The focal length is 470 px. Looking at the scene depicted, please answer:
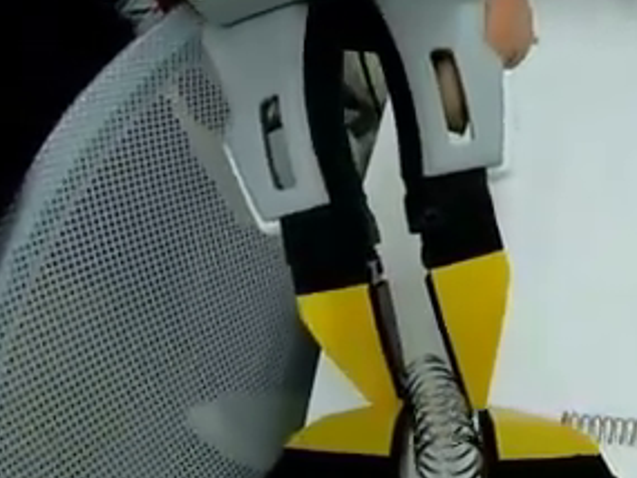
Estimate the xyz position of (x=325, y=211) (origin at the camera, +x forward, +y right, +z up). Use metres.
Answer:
(0.126, 0.002, 0.007)

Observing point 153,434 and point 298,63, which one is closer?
point 298,63

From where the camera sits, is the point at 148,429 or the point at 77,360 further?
the point at 148,429

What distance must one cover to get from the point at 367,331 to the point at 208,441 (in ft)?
0.664

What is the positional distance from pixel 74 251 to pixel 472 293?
19.6 cm

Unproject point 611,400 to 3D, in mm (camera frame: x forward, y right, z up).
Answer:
(210, 152, -93)

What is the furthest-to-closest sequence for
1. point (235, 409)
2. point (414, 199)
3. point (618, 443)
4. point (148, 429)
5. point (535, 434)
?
point (235, 409), point (148, 429), point (618, 443), point (414, 199), point (535, 434)

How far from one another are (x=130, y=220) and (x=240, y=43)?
0.482 feet

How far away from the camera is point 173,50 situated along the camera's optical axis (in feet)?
0.810

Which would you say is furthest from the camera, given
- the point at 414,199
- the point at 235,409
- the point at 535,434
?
the point at 235,409

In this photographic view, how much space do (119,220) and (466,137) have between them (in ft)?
0.627

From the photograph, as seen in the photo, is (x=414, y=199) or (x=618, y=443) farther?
(x=618, y=443)

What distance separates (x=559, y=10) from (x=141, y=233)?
41.3cm

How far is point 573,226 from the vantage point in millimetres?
269

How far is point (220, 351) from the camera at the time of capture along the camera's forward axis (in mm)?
284

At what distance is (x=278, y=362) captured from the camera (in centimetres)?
31.3

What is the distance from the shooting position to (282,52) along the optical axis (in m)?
0.125

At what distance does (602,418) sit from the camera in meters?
0.208

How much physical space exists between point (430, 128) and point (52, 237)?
191mm

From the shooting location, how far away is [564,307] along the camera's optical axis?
246mm

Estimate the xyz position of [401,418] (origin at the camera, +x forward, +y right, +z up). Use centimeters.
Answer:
(10.2, 1.7, -4.1)

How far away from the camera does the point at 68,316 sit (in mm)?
217

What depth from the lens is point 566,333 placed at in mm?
238
